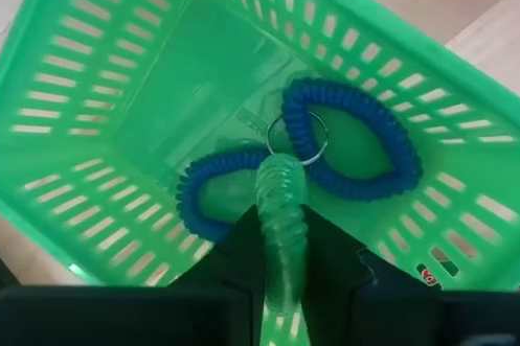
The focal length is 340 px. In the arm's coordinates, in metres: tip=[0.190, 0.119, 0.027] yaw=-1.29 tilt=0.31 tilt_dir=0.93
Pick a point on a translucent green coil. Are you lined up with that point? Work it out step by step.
Translucent green coil: pixel (281, 221)
Spot straight below the gripper: (285, 196)
Gap right in the image: about 0.003 m
Gap up in the image: about 0.005 m (as if seen from straight overhead; perspective puts the point's pixel below the landing spot)
Image right, in the arm's axes = (cos(yaw), sin(yaw)) = (cos(-1.29), sin(-1.29)) = (0.277, -0.961)
Image up, in the arm's axes = (-sin(yaw), cos(yaw)) = (0.961, 0.277)
Move = gap right * image right + gap up * image up = 0.003 * (0.277, -0.961) + 0.005 * (0.961, 0.277) = (0.006, -0.001) m
Target = tip + move = (0.190, 0.119) + (0.006, -0.001) = (0.196, 0.118) m
Length of the move = sqrt(0.006^2 + (-0.001)^2) = 0.006 m
Lined up (within 0.02 m)? 0.006 < 0.02, so yes
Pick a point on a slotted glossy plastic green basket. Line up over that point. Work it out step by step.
Slotted glossy plastic green basket: pixel (117, 94)
Spot straight below the gripper: (285, 196)
Gap right in the image: about -0.073 m
Gap up in the image: about 0.044 m
Image right, in the arm's axes = (cos(yaw), sin(yaw)) = (cos(-1.29), sin(-1.29)) = (0.277, -0.961)
Image up, in the arm's axes = (-sin(yaw), cos(yaw)) = (0.961, 0.277)
Move = gap right * image right + gap up * image up = -0.073 * (0.277, -0.961) + 0.044 * (0.961, 0.277) = (0.022, 0.082) m
Target = tip + move = (0.190, 0.119) + (0.022, 0.082) = (0.212, 0.201) m
Length of the move = sqrt(0.022^2 + 0.082^2) = 0.085 m
Lined up before the move (within 0.02 m)? 0.085 >= 0.02, so no
